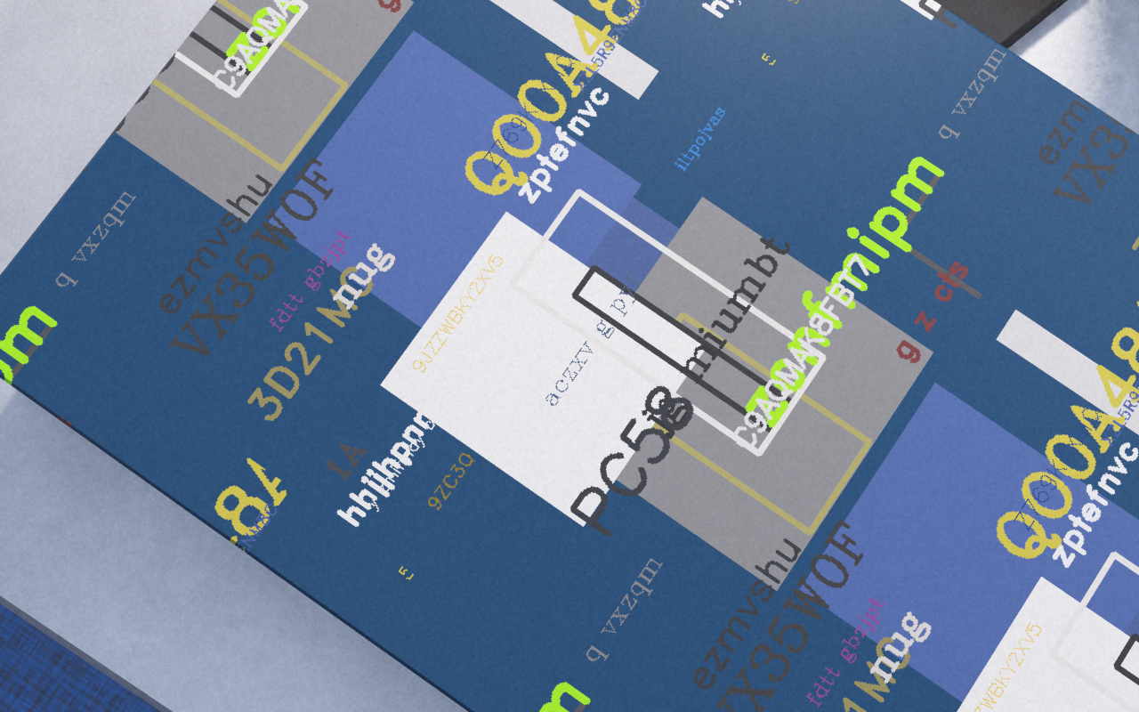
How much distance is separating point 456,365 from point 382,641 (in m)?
0.065

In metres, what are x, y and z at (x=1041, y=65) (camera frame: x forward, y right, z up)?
(0.414, 0.134, 0.082)

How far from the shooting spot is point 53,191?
15.70 inches

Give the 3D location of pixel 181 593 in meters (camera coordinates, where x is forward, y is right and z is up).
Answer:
(0.382, -0.101, -0.062)

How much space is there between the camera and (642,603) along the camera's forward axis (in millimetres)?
332

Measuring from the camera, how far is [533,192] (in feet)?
1.139

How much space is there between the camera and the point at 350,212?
1.132ft

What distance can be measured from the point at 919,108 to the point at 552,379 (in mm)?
111

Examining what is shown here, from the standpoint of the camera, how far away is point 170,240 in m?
0.343

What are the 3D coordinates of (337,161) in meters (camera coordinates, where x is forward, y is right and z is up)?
(0.347, -0.055, 0.046)

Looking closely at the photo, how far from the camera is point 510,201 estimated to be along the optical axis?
1.137ft

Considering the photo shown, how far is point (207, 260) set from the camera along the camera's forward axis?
34.2cm

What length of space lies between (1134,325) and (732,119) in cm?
10.7

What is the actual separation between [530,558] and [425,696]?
69 mm

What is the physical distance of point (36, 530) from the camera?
38.3 cm

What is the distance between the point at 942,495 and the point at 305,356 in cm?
15.1

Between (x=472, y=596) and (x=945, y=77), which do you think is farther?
(x=945, y=77)

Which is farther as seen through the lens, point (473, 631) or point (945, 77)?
point (945, 77)

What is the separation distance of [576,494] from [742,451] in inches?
1.57

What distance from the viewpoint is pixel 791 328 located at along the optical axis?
34.4cm
